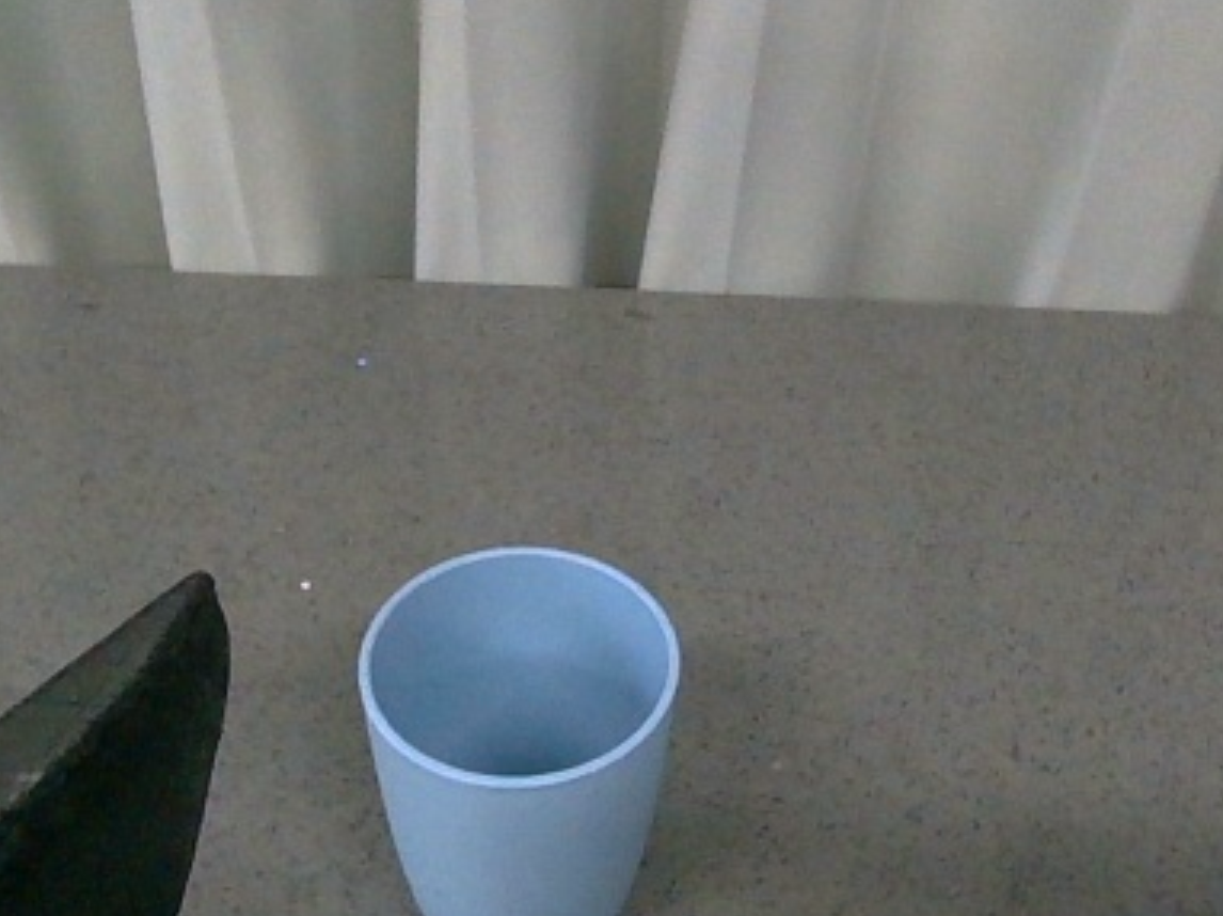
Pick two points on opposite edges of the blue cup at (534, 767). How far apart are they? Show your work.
Physical size ≈ 7.0 cm
Opposite edges: (374, 738), (657, 790)
Apparent size = √((657 − 374)² + (790 − 738)²) = 288 px
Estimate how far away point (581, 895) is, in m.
0.32
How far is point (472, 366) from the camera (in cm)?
61.1
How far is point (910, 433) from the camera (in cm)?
57.7
